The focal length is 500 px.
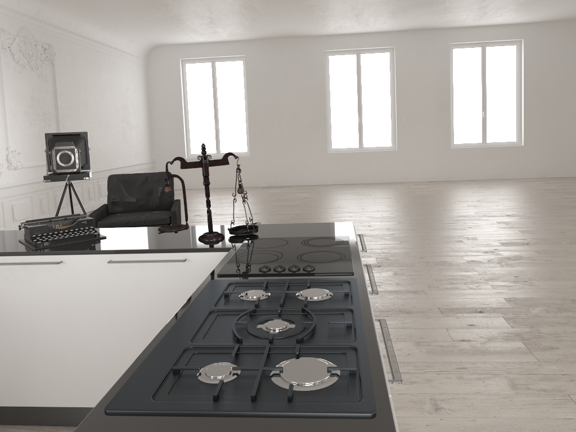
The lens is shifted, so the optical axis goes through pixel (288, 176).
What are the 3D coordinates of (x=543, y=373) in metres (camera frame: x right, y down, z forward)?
(1.43, 1.11, 2.79)

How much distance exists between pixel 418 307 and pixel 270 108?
380 inches

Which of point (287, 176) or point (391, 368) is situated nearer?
point (391, 368)

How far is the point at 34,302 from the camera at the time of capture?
242 cm

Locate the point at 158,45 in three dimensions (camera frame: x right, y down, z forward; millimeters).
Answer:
(-3385, -3419, 13039)

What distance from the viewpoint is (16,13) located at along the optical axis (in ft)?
25.3

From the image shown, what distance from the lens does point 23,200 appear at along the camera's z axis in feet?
25.5

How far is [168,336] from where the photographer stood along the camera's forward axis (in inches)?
51.0

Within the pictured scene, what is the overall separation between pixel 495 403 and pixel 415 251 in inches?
125

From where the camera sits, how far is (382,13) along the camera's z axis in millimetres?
10524

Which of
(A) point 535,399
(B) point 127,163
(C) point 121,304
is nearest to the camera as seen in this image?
(C) point 121,304

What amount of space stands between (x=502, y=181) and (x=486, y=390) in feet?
33.5

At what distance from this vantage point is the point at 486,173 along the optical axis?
498 inches

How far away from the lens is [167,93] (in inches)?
520

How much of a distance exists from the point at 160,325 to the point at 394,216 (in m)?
5.97

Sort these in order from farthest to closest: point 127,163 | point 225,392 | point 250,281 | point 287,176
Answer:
point 287,176, point 127,163, point 250,281, point 225,392

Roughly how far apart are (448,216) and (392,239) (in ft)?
5.96

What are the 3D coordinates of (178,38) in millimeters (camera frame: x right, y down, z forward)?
(-2697, -3394, 12256)

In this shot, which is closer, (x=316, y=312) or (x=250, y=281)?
(x=316, y=312)

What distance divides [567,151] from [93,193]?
11.2m

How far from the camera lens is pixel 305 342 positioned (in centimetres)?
123

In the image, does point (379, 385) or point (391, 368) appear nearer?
point (379, 385)

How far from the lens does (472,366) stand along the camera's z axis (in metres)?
2.90
